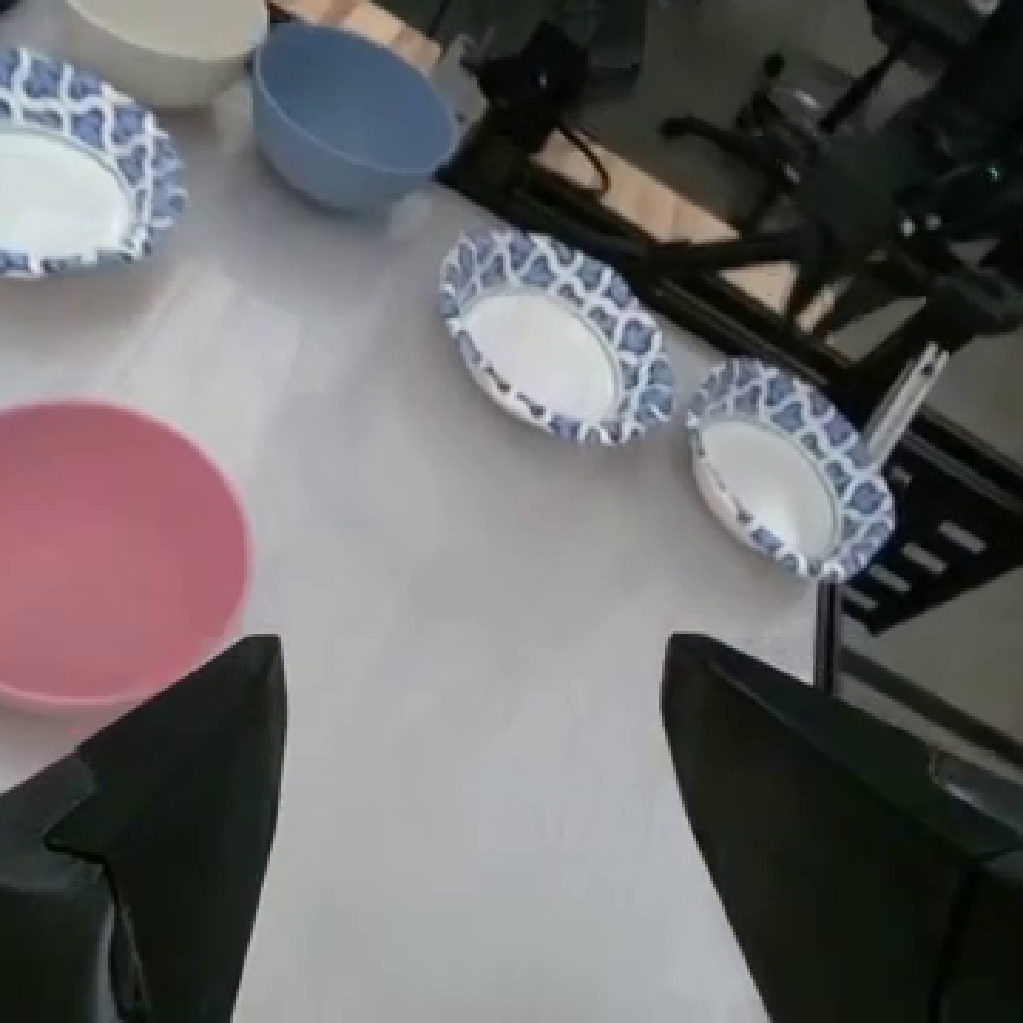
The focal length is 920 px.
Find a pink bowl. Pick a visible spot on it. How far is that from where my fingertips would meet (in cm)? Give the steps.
Where the fingertips would meet: at (474, 677), depth ~ 11.0 cm
Pink bowl: at (75, 524), depth ~ 45.2 cm
Forward = object depth - fingertip depth = 45.2 - 11.0 = 34.2 cm
Right of the fingertips ~ -16.5 cm
Down from the fingertips ~ -1.5 cm
Total distance = sqrt(forward**2 + right**2 + down**2) = sqrt(34.2**2 + (-16.5)**2 + (-1.5)**2) = 38.0 cm
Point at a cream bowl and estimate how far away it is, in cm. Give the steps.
Location: (149, 52)
Edge pixels: (69, 53), (251, 53)
Size in pixels = 251 - 69 = 182 px
Real size ~ 12.4 cm
Depth = focal length * real size / size in pixels = 920 * 12.4 / 182 = 62.7 cm
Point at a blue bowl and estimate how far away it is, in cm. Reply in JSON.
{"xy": [353, 115], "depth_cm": 72.0}
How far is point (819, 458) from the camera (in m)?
0.754
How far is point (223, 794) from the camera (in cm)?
8.0
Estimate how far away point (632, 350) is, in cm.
73.7
